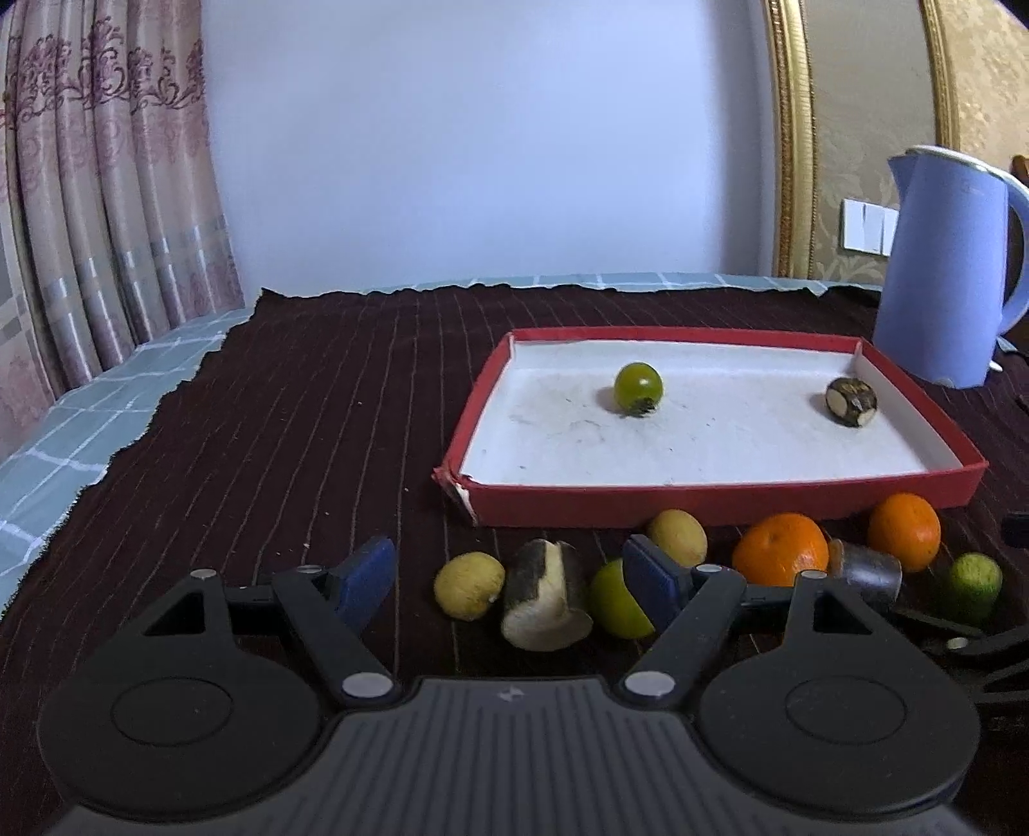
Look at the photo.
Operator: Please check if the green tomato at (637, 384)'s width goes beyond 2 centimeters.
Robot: yep
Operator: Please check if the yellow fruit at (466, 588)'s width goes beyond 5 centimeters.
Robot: nope
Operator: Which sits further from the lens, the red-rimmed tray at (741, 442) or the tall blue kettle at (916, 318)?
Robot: the tall blue kettle
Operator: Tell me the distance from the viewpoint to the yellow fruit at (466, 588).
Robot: roughly 18.2 centimeters
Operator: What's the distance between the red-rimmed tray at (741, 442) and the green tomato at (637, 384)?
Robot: roughly 7.8 centimeters
